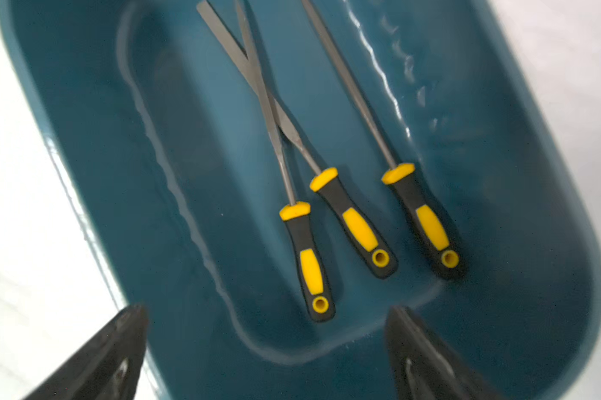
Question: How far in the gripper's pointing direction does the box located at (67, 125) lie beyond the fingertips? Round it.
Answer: Around 5 cm forward.

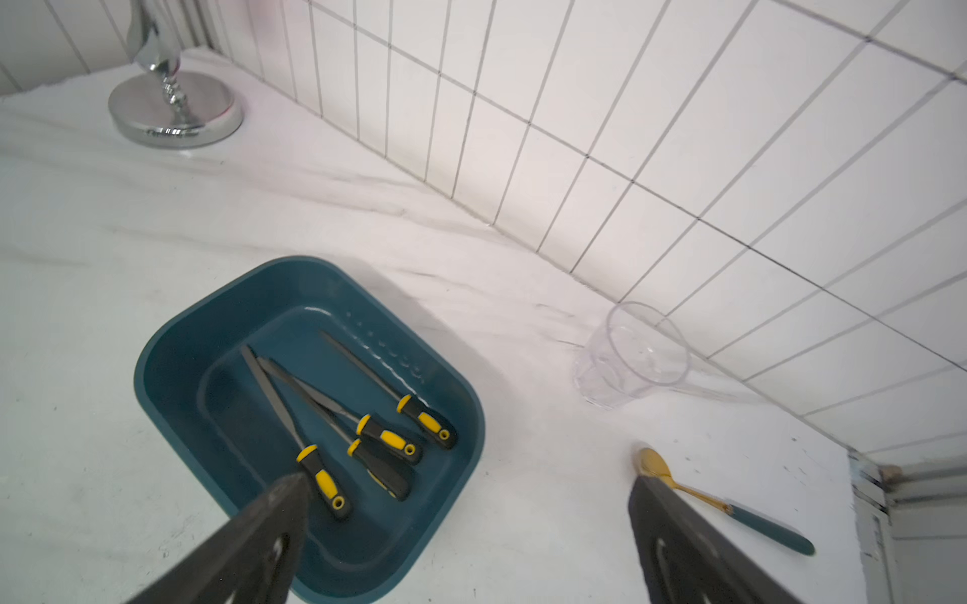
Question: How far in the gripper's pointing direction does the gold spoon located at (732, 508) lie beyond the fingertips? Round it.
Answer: Around 15 cm forward.

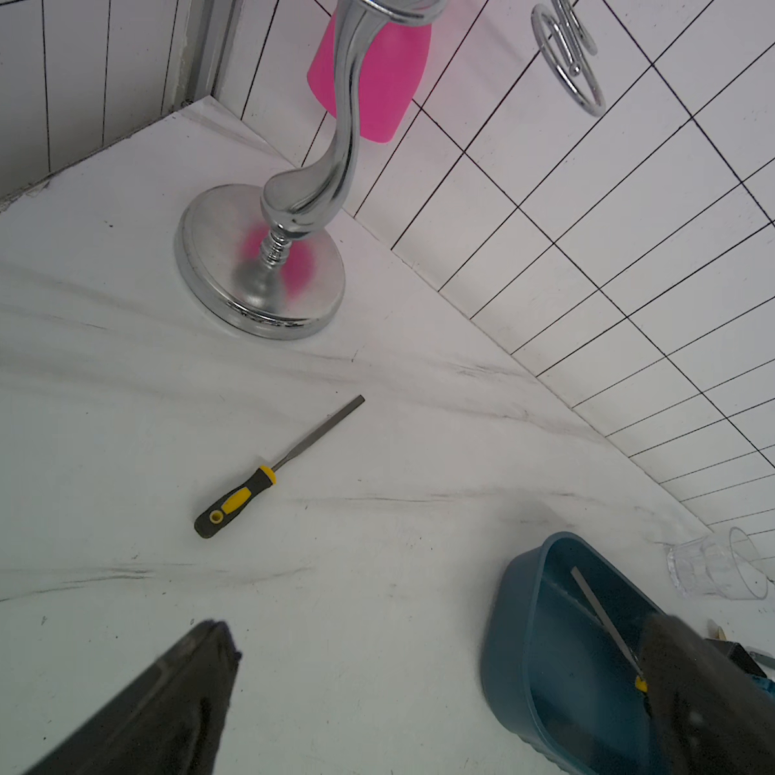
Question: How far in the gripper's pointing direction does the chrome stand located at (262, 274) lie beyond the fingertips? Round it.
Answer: Around 32 cm forward.

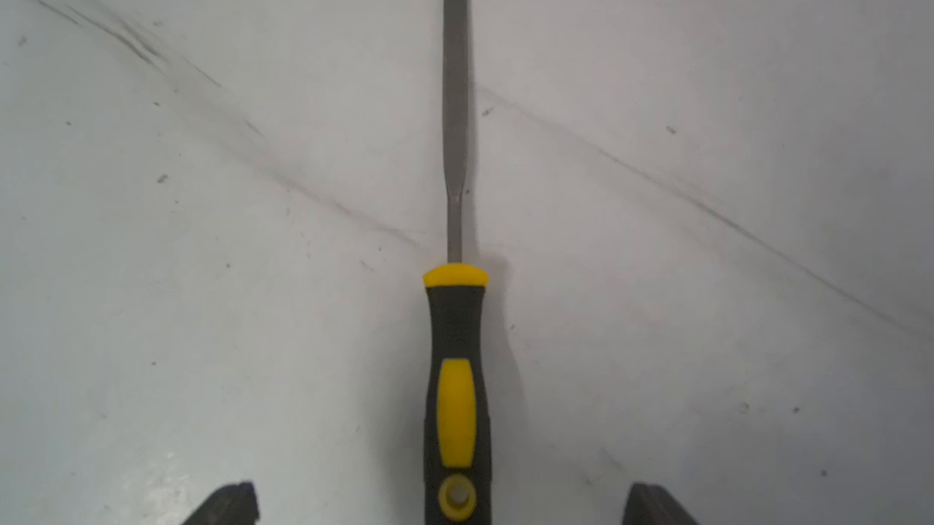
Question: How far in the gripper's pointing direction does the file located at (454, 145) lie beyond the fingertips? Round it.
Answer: Around 8 cm forward.

